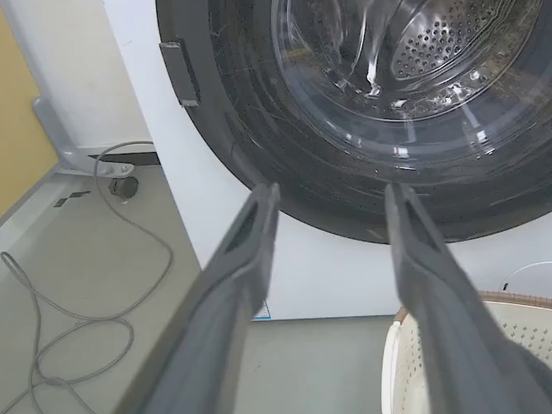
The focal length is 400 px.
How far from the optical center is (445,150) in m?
0.442

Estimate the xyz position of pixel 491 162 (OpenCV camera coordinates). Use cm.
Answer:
(24.0, -4.9, 41.7)

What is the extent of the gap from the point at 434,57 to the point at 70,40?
88.0cm

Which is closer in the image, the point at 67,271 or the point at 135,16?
the point at 135,16

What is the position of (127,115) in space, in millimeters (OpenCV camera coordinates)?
(-380, -237, 1082)

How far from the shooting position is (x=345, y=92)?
1.450 feet

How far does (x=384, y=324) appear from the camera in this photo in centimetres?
65.3

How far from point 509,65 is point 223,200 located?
0.370 meters

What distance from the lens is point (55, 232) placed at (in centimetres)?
102.8

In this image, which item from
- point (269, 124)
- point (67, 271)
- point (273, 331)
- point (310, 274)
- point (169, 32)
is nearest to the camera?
point (169, 32)

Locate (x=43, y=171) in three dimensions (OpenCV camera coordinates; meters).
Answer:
(-0.564, -0.090, 1.057)

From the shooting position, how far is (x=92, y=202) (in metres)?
1.098

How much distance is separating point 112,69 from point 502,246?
93.6cm

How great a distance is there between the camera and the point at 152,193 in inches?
42.51

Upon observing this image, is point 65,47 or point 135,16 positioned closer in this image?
point 135,16

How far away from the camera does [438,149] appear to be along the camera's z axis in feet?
1.461

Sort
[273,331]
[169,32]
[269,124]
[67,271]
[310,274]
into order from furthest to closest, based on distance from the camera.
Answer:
1. [67,271]
2. [273,331]
3. [310,274]
4. [269,124]
5. [169,32]

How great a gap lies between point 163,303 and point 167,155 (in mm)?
396

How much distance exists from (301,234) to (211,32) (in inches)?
10.96

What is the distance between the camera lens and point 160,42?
14.32 inches

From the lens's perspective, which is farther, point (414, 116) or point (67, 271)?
point (67, 271)

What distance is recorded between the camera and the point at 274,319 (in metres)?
0.678

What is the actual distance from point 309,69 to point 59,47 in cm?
80.7
